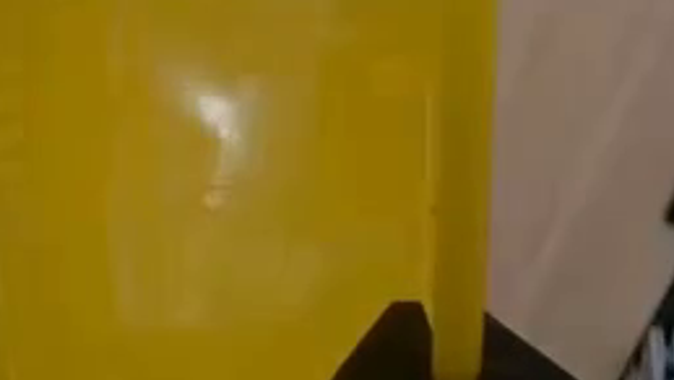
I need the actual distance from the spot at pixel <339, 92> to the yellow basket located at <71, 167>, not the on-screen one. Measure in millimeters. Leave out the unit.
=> 75
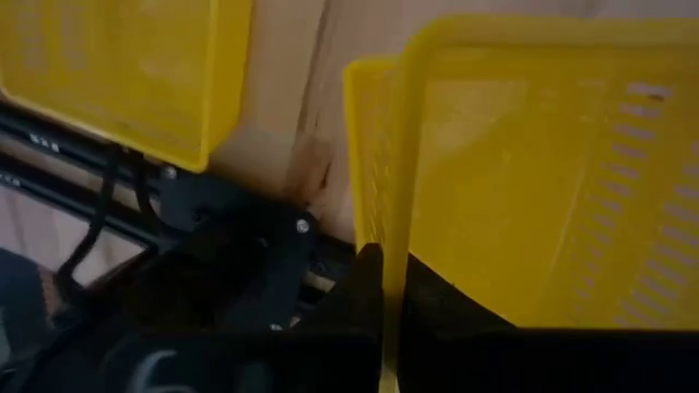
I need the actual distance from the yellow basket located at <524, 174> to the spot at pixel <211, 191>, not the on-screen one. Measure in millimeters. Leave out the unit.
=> 213
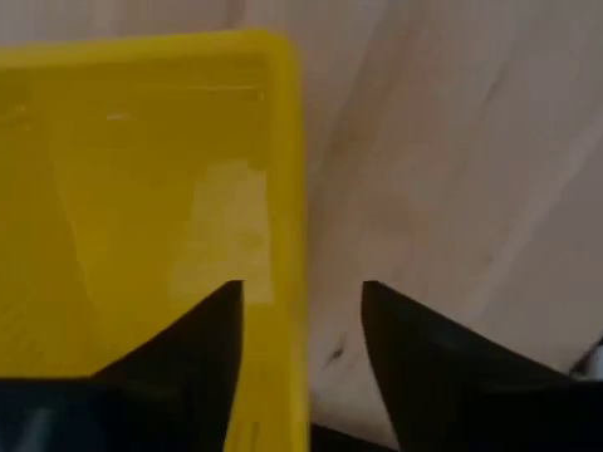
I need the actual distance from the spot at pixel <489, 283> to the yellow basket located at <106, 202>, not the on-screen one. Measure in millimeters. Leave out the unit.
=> 188
